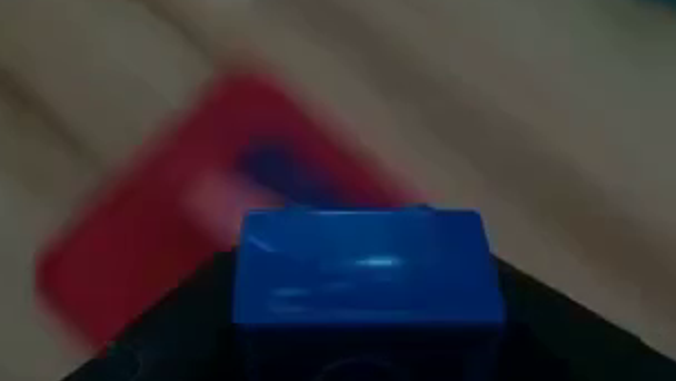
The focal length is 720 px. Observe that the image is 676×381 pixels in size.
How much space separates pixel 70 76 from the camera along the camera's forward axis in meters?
0.361

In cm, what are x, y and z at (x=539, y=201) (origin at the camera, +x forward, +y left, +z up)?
(34.0, -9.2, -0.5)

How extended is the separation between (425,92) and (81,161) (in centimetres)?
17.3

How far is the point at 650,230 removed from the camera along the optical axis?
335 mm

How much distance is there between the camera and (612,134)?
347 millimetres

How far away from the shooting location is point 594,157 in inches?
13.55

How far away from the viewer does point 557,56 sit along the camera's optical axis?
1.170ft

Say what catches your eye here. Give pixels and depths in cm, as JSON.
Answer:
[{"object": "blue block", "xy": [363, 288], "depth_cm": 8.4}]

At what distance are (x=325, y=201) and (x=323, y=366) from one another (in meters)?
0.236

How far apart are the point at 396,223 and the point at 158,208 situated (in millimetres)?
239

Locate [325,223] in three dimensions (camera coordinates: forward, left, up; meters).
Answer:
(0.090, 0.002, -0.004)

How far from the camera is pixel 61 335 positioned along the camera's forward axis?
330 millimetres

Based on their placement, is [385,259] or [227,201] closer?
[385,259]

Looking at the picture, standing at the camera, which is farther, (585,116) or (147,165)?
(585,116)

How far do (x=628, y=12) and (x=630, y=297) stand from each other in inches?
5.48

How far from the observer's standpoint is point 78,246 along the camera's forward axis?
0.283 meters

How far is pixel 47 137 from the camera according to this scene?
13.92 inches

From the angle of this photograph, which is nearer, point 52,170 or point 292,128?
point 292,128
